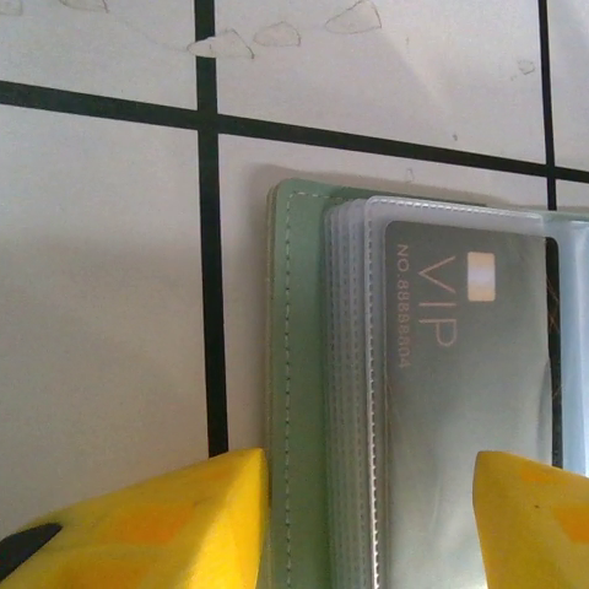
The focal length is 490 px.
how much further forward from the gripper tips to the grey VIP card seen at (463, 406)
Approx. 1.6 cm.
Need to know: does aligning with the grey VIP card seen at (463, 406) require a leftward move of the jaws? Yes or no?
No.
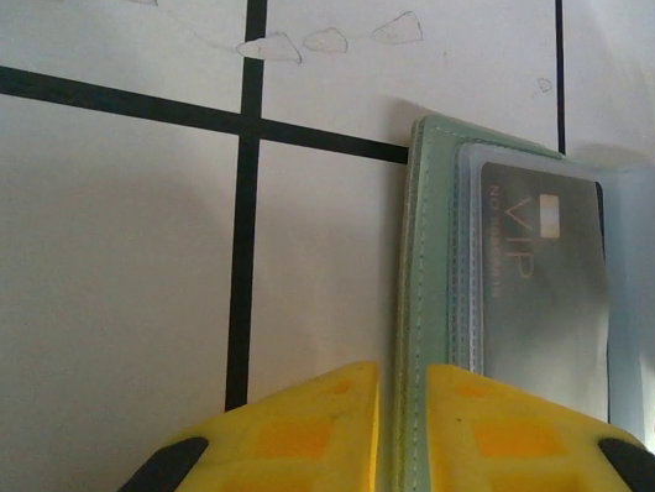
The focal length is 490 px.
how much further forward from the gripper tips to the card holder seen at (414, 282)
Approx. 1.4 cm.
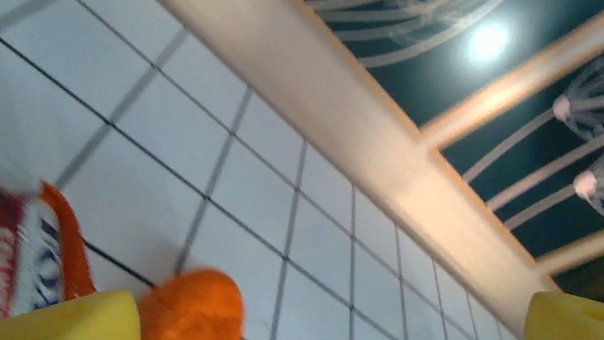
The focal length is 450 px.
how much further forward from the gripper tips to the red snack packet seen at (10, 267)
Approx. 8.8 cm.
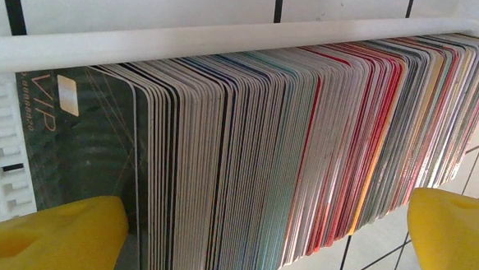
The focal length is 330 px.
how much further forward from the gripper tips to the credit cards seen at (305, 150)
Approx. 1.9 cm.
